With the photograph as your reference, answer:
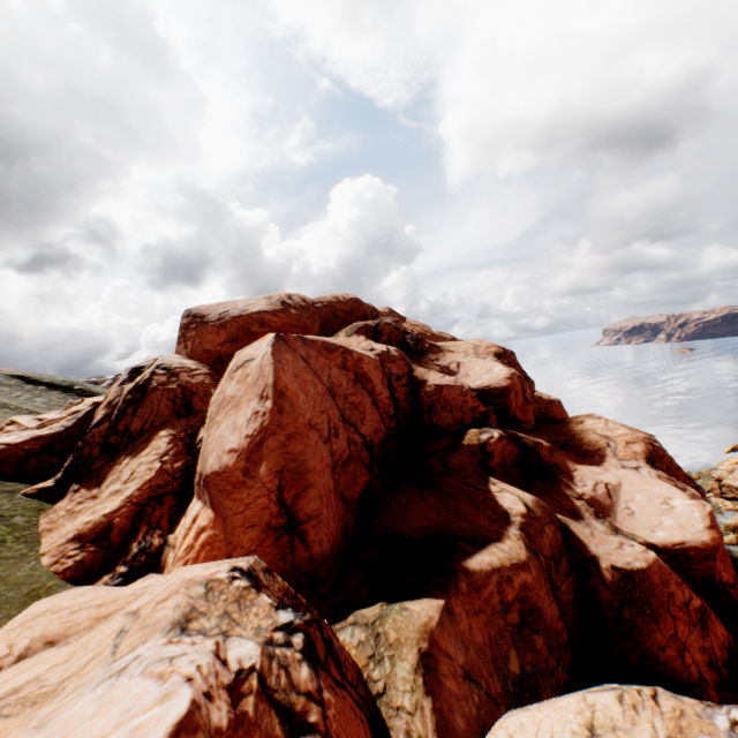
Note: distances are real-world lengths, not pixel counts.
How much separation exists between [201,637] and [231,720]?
8.13ft

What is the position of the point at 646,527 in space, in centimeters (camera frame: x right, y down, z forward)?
(1663, 951, 2212)

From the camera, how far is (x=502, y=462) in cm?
2533

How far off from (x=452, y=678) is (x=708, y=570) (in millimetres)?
20008

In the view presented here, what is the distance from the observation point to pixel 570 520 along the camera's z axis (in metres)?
21.4

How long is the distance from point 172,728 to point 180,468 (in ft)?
67.5

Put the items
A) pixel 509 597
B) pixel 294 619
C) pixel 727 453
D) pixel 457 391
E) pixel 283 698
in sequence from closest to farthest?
pixel 283 698 < pixel 294 619 < pixel 509 597 < pixel 457 391 < pixel 727 453

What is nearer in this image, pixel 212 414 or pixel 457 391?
pixel 212 414

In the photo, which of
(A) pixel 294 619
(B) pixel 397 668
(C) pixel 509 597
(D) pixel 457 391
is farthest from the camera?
(D) pixel 457 391

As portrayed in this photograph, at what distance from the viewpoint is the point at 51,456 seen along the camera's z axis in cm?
3016

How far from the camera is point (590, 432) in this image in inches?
1223

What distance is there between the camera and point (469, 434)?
26062 mm

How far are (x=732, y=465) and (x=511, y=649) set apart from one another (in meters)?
54.0

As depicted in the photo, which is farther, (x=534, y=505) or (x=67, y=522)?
(x=67, y=522)

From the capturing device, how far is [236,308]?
33.0 meters

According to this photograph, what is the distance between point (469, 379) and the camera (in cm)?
3344

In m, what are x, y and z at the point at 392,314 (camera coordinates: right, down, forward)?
(3.33, -7.71, 51.97)

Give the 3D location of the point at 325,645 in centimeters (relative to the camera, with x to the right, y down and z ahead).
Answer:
(-111, 706, 943)

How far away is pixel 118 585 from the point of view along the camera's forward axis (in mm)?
19234

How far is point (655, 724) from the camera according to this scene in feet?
24.1

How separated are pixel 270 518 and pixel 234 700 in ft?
31.0

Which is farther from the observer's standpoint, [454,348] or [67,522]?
[454,348]

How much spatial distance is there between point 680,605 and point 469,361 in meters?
22.9
